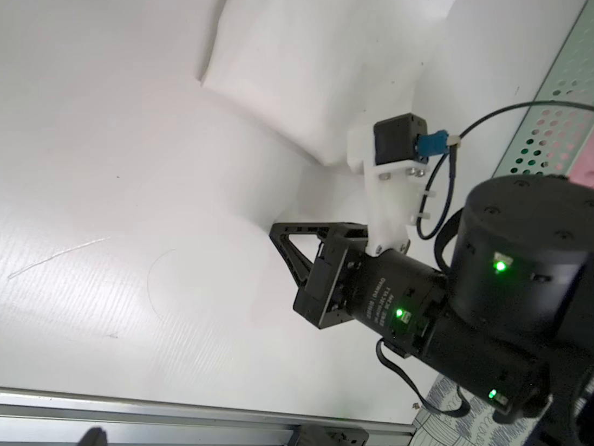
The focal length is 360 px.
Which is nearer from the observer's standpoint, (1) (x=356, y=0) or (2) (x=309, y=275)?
(2) (x=309, y=275)

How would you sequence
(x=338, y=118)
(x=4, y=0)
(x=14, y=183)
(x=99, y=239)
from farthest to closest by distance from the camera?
(x=338, y=118) > (x=99, y=239) > (x=14, y=183) > (x=4, y=0)

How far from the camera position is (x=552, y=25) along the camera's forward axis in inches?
24.22

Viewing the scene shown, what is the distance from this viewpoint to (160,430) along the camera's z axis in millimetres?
327

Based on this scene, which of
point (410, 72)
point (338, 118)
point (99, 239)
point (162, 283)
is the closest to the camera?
point (99, 239)

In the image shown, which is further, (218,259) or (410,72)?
(410,72)

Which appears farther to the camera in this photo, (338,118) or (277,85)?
(338,118)

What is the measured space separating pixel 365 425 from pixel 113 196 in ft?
1.83

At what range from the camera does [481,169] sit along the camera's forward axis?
61.1 centimetres

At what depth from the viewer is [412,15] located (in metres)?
0.40

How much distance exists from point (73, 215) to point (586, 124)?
0.66 meters

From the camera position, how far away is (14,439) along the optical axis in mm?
227

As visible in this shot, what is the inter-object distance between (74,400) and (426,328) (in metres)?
0.26

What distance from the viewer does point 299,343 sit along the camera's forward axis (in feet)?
1.44

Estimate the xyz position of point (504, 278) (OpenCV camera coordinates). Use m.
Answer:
(0.096, 0.026, 0.207)

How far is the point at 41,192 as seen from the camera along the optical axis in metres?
0.20

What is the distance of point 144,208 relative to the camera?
0.26 m

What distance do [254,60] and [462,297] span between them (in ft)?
0.68

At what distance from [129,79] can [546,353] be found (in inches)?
10.61

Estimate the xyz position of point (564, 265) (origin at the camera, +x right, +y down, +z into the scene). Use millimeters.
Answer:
(115, 19, 200)

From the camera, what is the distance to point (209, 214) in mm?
298

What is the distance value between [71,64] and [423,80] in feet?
1.19

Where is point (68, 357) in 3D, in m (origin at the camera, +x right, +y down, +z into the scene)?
(-0.173, 0.096, 0.241)
